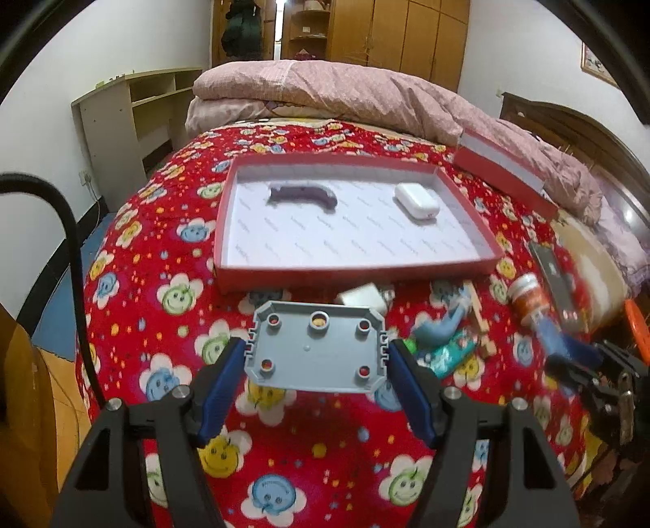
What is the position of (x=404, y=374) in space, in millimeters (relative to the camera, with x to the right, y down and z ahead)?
(36, 39, 90)

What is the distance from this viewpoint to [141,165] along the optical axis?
940 millimetres

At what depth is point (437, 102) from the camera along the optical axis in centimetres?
63.4

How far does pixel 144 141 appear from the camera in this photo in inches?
49.99

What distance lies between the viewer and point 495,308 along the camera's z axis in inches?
8.08

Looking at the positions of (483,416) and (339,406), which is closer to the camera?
(483,416)

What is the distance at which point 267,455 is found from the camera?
0.403 ft

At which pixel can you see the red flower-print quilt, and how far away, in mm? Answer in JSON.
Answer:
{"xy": [284, 467], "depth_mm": 119}

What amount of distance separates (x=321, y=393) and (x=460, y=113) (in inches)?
36.99

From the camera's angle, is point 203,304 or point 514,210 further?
point 514,210

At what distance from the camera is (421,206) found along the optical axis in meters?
0.252

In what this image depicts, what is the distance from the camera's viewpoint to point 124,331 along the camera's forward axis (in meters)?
0.152

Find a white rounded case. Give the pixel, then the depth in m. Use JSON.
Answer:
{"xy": [419, 200], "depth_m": 0.255}

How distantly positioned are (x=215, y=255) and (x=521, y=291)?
286 millimetres

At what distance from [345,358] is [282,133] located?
19.63 inches

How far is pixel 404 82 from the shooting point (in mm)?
606

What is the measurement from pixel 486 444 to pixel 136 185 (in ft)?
5.016

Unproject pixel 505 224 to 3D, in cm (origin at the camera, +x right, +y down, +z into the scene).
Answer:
(29.6, -8.3, 29.5)
